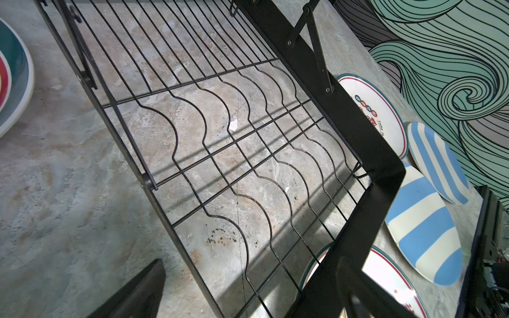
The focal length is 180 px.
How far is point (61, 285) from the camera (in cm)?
13.2
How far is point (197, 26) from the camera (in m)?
0.280
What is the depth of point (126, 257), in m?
0.152
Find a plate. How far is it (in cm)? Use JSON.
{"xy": [368, 97], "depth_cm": 42.3}
